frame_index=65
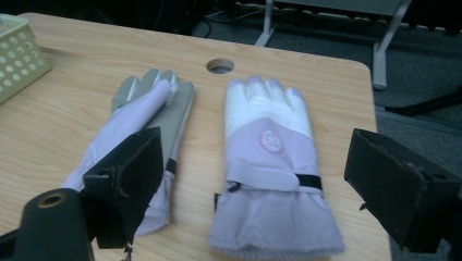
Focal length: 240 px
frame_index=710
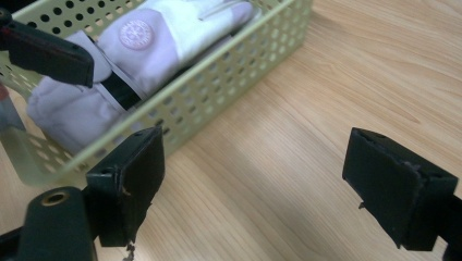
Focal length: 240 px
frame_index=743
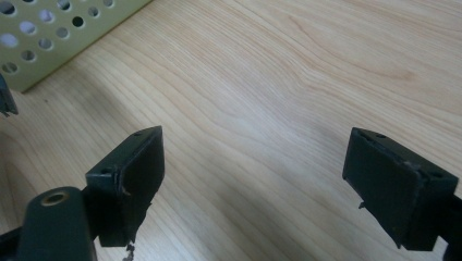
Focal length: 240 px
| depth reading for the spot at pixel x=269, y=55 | 6.9 inches. |
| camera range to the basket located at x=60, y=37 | 7.4 inches. |
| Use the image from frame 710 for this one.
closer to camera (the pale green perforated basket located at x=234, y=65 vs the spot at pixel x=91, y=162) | The spot at pixel x=91, y=162. |
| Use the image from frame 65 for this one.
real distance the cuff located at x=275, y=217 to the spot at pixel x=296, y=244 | 1.1 inches. |
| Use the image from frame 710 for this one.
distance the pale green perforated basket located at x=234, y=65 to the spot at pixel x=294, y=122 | 3.2 inches. |
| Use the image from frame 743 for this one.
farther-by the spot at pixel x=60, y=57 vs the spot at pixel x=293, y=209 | 2.7 inches. |
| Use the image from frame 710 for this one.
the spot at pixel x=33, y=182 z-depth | 5.4 inches. |
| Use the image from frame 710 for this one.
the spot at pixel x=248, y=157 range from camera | 8.8 inches. |
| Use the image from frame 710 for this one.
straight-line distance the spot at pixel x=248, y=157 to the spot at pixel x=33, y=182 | 6.2 inches. |
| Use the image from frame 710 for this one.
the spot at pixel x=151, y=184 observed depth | 3.0 inches. |
